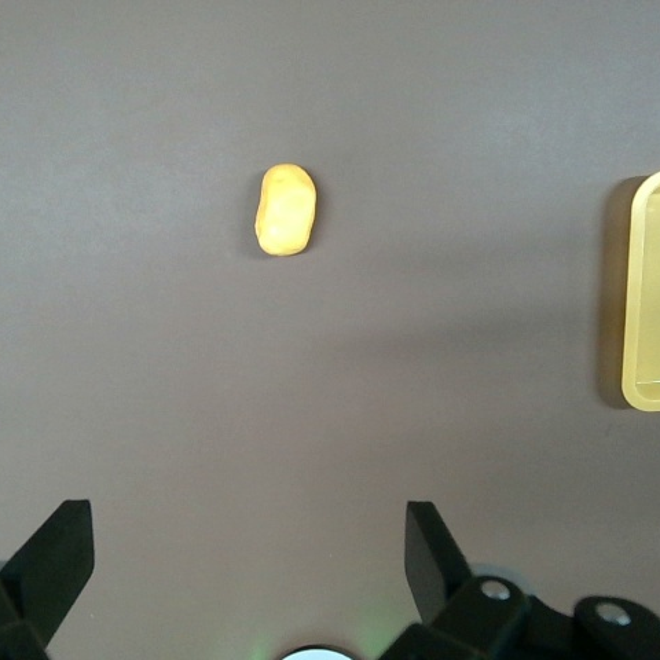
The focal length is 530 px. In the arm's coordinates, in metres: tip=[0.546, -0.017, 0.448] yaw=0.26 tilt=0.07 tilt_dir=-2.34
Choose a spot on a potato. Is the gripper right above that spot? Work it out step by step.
Potato: at (286, 211)
Where the gripper would land: (297, 342)
Gap right in the image ≈ -0.007 m
Gap up in the image ≈ 0.138 m
Image right, in the arm's axes = (cos(yaw), sin(yaw)) = (cos(0.26), sin(0.26)) = (0.966, 0.257)
Image up, in the arm's axes = (-sin(yaw), cos(yaw)) = (-0.257, 0.966)
Move = gap right × image right + gap up × image up = -0.007 × (0.966, 0.257) + 0.138 × (-0.257, 0.966) = (-0.042, 0.132) m
Goal = tip + move = (0.546, -0.017) + (-0.042, 0.132) = (0.504, 0.115) m
Length of the move = √((-0.042)² + 0.132²) = 0.139 m
Lined up (within 0.02 m)? 0.139 ≥ 0.02, so no
